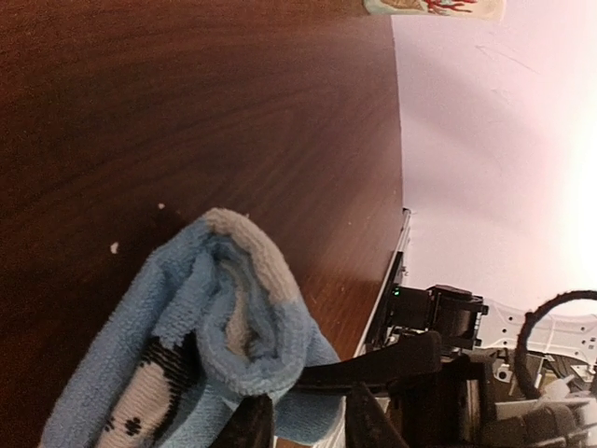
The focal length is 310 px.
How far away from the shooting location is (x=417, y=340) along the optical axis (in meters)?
0.125

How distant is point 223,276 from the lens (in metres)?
0.101

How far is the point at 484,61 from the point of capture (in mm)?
389

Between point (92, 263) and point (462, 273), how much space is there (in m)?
0.678

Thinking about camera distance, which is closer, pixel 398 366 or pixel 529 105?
pixel 398 366

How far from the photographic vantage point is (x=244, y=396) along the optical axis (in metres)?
0.081

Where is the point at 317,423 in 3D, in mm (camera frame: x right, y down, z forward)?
(5, 93, 135)

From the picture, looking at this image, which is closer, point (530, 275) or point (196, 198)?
point (196, 198)

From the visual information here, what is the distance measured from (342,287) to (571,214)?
505 mm

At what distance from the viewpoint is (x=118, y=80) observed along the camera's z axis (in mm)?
72

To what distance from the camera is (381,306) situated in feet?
1.421

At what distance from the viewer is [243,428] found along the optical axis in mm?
65

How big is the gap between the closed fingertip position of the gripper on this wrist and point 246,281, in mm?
43

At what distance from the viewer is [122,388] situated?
2.82 inches

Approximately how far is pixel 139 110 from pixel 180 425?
0.317ft

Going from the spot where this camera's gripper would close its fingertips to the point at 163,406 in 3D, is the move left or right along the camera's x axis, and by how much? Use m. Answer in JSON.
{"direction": "left", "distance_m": 0.042}

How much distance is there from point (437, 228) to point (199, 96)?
56.5 centimetres

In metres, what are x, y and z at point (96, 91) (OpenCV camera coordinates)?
(-0.057, -0.039, 0.067)

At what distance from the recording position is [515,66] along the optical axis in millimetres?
372

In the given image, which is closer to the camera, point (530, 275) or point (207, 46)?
point (207, 46)

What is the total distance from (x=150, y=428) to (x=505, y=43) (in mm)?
576

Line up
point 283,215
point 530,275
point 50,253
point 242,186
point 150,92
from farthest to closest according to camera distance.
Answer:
point 530,275, point 283,215, point 242,186, point 150,92, point 50,253

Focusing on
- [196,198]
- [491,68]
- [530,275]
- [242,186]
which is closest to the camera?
[196,198]

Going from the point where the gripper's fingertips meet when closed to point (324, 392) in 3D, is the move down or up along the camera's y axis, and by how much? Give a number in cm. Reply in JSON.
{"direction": "down", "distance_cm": 2.1}

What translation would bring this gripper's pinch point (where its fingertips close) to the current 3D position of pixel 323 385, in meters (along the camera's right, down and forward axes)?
(0.006, 0.013, 0.032)

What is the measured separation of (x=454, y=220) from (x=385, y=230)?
229mm

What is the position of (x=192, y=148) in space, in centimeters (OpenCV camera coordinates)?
(-4.0, -3.0, 10.4)
